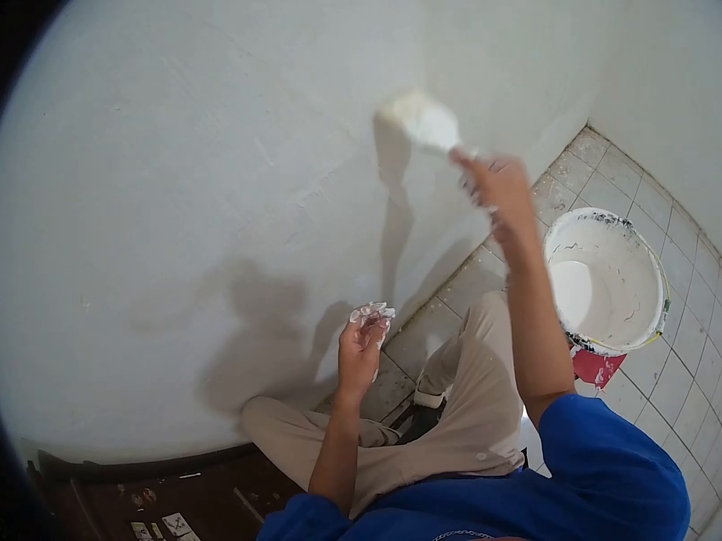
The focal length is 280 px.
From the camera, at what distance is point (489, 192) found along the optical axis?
9.18 inches

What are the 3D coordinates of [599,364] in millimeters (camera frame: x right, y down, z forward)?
(542, 226, 437)

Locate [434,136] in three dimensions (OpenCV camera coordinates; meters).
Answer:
(0.077, -0.147, 0.271)

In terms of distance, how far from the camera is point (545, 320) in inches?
9.89

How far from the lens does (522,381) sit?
29.0cm

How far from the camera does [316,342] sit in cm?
60.7

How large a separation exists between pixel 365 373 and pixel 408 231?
1.049ft

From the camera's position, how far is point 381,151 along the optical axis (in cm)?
34.8

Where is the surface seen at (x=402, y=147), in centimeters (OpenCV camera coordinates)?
(5.5, -17.5, 36.5)

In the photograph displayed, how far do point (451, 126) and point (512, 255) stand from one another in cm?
16.1

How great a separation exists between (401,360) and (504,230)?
0.875m

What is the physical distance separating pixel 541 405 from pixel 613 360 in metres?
0.396

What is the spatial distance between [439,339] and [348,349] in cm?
75.8

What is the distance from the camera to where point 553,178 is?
1170mm

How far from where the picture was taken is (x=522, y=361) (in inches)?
11.22

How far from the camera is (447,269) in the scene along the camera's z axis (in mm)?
987

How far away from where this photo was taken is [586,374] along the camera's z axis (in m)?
0.440

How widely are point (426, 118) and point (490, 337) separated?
38.5cm
